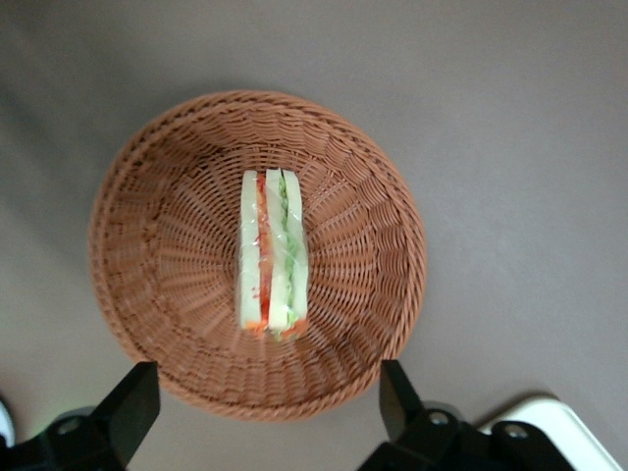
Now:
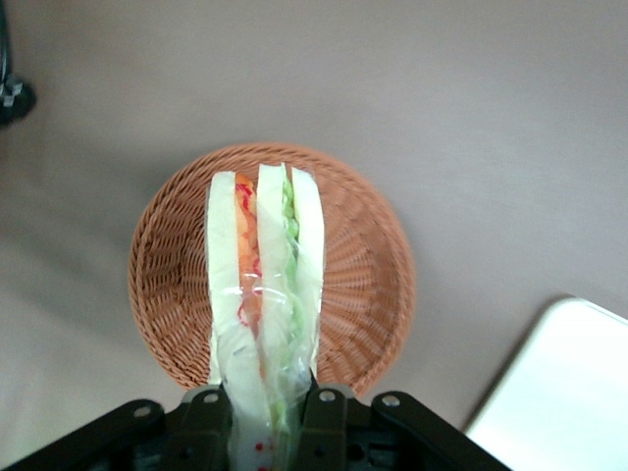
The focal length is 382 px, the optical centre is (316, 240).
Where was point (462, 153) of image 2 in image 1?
[518, 209]
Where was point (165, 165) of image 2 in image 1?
[191, 80]
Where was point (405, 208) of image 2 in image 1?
[433, 241]
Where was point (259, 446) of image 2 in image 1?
moved
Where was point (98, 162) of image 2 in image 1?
[113, 42]
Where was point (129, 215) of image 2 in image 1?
[126, 119]
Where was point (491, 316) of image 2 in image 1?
[467, 384]
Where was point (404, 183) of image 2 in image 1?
[444, 215]
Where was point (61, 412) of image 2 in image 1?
out of view
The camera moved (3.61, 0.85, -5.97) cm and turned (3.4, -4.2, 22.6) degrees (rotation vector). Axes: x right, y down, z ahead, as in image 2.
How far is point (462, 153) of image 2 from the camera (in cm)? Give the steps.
In image 1: (518, 209)
Lens distortion: small
With the camera's turn undone = (518, 209) rotated by (-3.4, 4.2, -22.6) degrees = (528, 147)
Disparity in x = 528 - 462 = 66 px
Pixels from centre = 528 - 316 = 212 px
Depth = (focal length · move right - pixels from centre · move ahead) / disparity = (382 · 3.61 - 212 · (-5.97)) / 66 = (1379.02 - (-1265.64)) / 66 = 2644.66 / 66 = 40.1 cm
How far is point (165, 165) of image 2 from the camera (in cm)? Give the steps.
In image 1: (191, 80)
Lens distortion: small
With the camera's turn undone = (191, 80) rotated by (-3.4, 4.2, -22.6) degrees = (178, 161)
Disparity in x = 178 - 165 = 13 px
Pixels from centre = 178 - 316 = -138 px
Depth = (focal length · move right - pixels from centre · move ahead) / disparity = (382 · 3.61 - (-138) · (-5.97)) / 13 = (1379.02 - 823.86) / 13 = 555.16 / 13 = 42.7 cm
